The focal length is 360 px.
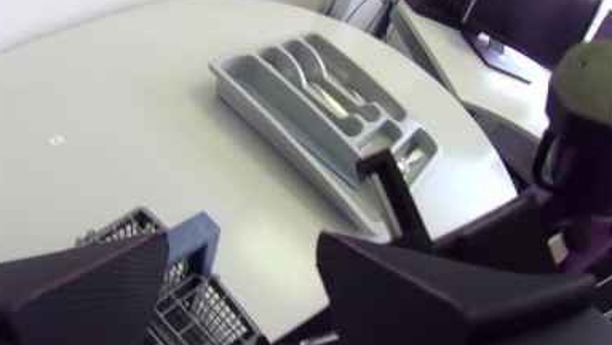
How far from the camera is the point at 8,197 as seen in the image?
0.333 metres

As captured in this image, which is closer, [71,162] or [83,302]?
[83,302]

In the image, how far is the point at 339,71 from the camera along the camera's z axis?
71.1 centimetres

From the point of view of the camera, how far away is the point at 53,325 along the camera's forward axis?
0.046m

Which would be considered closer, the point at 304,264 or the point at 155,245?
the point at 155,245

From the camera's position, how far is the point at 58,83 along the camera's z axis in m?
0.463

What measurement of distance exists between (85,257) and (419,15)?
1.392 metres

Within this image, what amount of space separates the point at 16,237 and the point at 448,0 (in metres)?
1.428

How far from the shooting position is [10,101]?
0.407 metres

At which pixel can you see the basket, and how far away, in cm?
[182, 329], 23.8 cm

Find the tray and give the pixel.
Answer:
[331, 99]

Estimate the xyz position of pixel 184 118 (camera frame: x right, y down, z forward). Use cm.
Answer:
(-18.1, -8.0, 51.6)

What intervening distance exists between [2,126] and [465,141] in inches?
34.93

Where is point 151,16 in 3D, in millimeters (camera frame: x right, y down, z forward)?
(-313, -325, 652)

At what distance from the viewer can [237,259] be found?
0.415 meters

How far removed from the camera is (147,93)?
0.521 meters

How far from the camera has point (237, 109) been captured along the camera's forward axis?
1.818 feet

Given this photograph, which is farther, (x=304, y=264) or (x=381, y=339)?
(x=304, y=264)

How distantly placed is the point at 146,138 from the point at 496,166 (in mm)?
733
